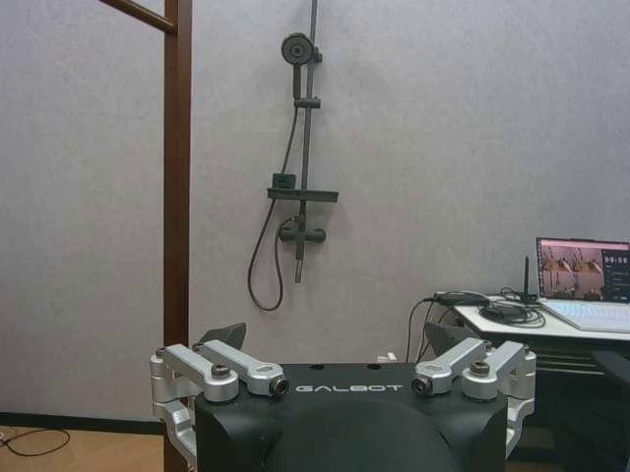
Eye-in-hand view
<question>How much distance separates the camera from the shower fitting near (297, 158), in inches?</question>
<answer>55.5</answer>
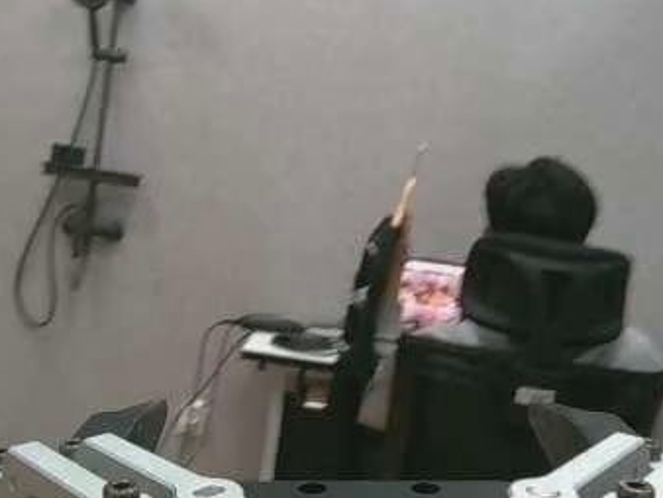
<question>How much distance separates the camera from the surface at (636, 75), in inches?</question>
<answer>80.3</answer>
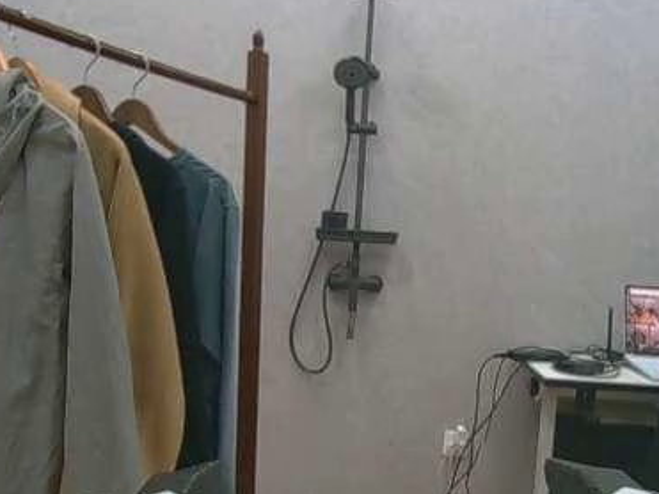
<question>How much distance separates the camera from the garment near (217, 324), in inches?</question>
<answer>42.6</answer>
